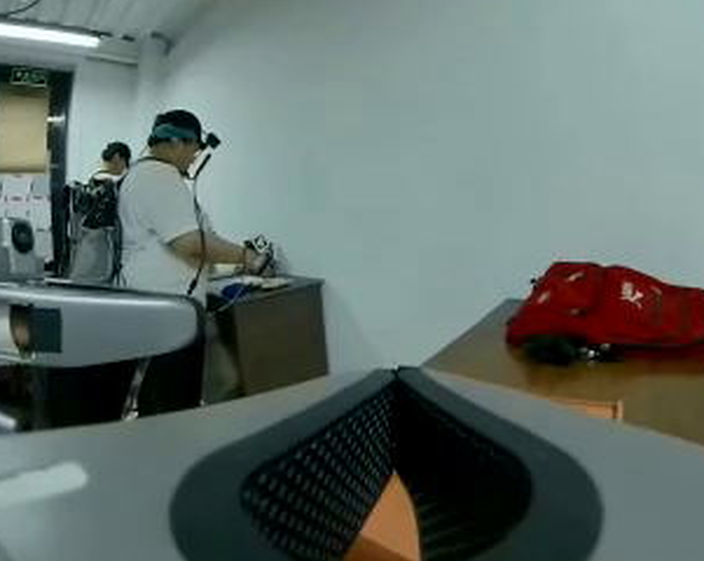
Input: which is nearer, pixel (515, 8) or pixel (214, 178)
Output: pixel (515, 8)
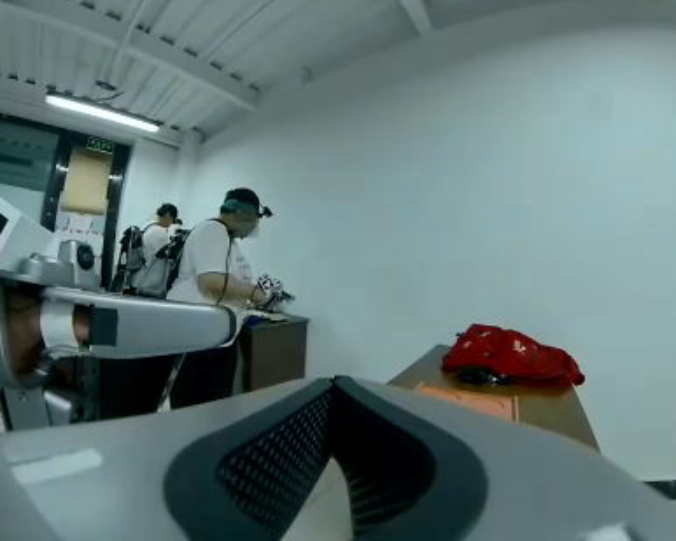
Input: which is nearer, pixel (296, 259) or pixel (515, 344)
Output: pixel (515, 344)
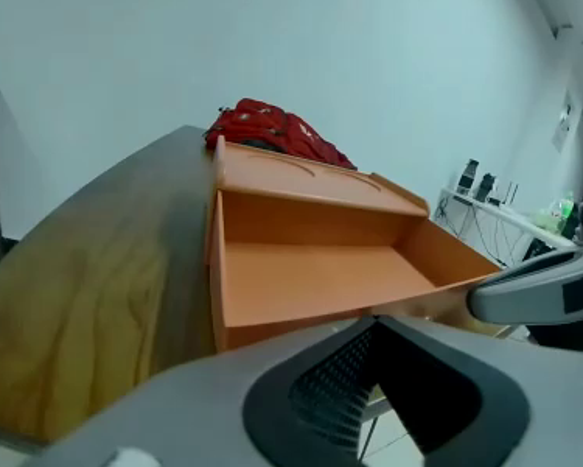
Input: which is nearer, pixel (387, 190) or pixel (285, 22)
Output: pixel (387, 190)
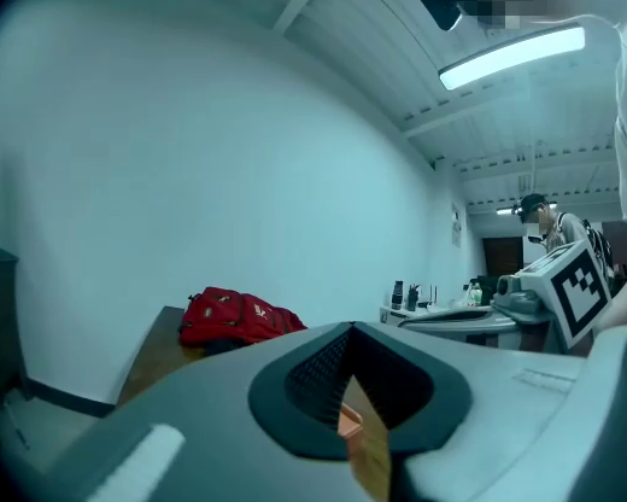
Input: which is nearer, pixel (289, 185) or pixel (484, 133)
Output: pixel (289, 185)
